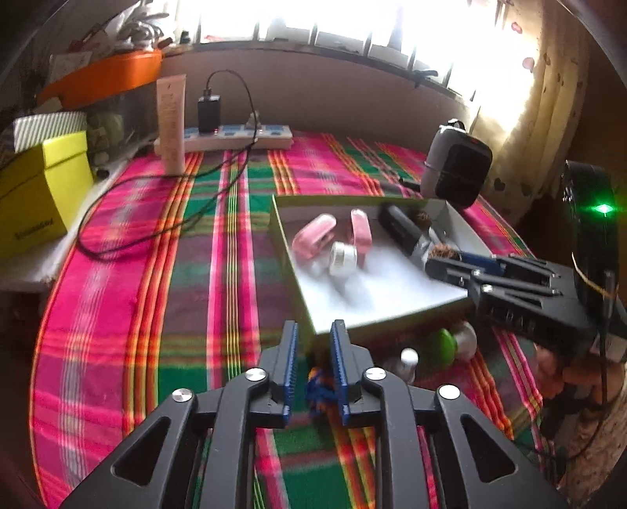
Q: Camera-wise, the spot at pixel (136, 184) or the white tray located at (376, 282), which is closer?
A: The white tray located at (376, 282)
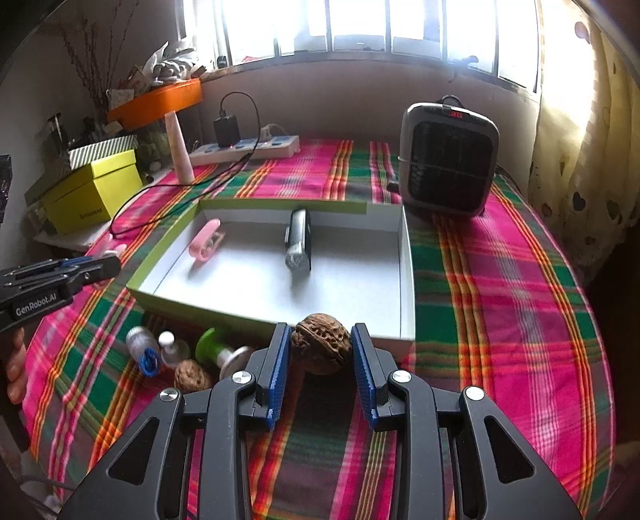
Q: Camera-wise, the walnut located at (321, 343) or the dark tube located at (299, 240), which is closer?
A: The walnut
